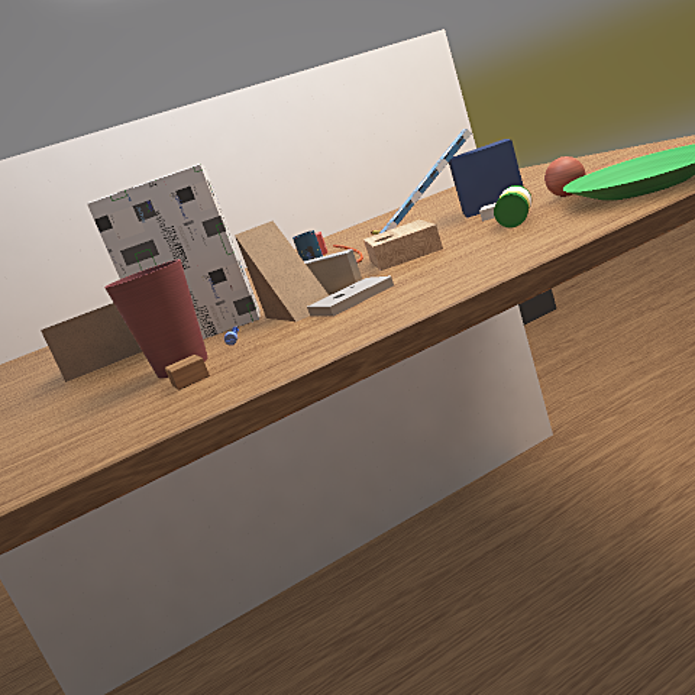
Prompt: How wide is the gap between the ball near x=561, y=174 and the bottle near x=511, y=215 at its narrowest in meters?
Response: 0.03 metres

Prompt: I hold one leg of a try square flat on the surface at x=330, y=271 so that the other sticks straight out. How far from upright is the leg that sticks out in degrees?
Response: 90 degrees

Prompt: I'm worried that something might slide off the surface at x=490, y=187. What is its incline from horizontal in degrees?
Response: 90 degrees

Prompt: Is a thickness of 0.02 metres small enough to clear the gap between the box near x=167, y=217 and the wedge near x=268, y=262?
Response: nope

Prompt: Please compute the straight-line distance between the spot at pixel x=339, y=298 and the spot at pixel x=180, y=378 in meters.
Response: 0.20 metres

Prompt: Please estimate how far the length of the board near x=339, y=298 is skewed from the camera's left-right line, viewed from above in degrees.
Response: 37 degrees

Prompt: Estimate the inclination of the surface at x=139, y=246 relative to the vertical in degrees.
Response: 0 degrees

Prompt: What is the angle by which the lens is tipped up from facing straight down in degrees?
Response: 74 degrees

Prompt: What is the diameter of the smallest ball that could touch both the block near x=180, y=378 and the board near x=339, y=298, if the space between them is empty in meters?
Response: 0.15 metres

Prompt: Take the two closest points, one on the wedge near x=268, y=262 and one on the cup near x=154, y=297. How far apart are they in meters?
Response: 0.10 metres

